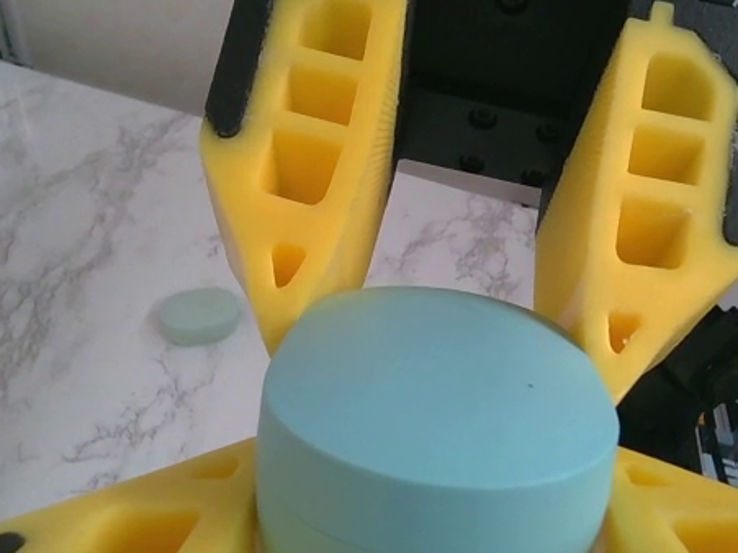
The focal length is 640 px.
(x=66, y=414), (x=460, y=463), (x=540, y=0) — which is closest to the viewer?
(x=460, y=463)

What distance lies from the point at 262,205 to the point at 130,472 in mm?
393

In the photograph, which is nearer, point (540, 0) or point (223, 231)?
point (223, 231)

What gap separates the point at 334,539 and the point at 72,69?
87.1cm

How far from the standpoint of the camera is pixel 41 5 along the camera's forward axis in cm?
76.1

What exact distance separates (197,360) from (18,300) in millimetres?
148

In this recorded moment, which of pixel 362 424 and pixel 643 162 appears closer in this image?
pixel 362 424

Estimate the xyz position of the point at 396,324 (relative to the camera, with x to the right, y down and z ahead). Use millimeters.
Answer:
(3, 6, 77)

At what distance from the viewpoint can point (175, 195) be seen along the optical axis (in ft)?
2.071

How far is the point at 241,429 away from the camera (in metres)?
0.466

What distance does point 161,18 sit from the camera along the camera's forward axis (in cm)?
73.7

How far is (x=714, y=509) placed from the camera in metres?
0.064

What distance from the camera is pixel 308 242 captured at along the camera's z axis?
0.297 feet

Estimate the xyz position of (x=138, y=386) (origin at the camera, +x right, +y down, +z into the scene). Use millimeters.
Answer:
(-166, 80, 478)

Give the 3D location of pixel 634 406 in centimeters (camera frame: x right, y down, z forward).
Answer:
(21.6, 10.6, 50.2)

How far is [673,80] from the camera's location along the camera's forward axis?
98 mm

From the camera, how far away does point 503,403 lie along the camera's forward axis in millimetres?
65

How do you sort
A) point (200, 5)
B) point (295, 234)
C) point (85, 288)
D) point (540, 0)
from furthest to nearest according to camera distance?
point (200, 5) → point (85, 288) → point (540, 0) → point (295, 234)

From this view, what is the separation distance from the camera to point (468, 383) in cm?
6.8

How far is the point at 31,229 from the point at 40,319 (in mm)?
104

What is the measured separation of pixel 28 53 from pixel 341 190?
860mm

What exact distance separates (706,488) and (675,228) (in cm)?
4.0

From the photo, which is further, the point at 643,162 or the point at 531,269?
the point at 531,269
